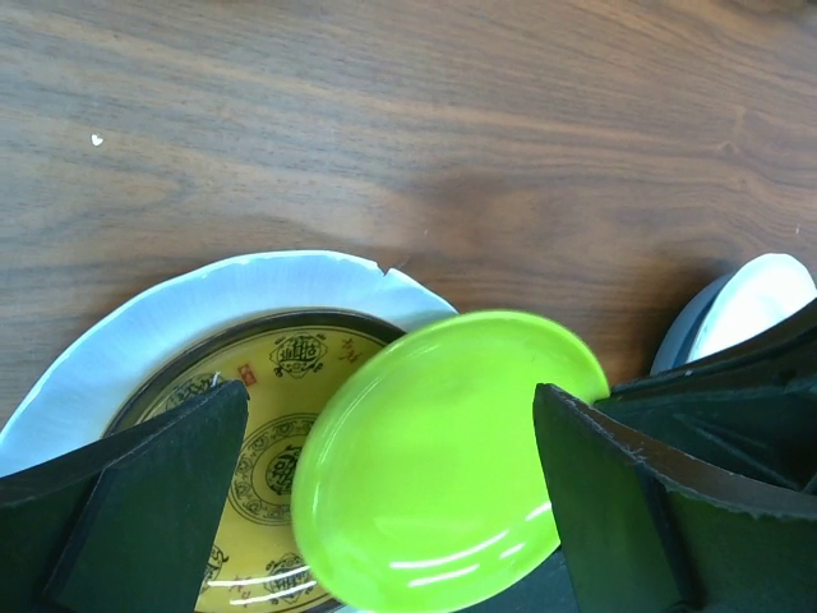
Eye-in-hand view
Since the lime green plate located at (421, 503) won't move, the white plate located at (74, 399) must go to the right in the image to meet it.
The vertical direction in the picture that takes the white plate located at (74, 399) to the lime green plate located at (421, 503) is down.
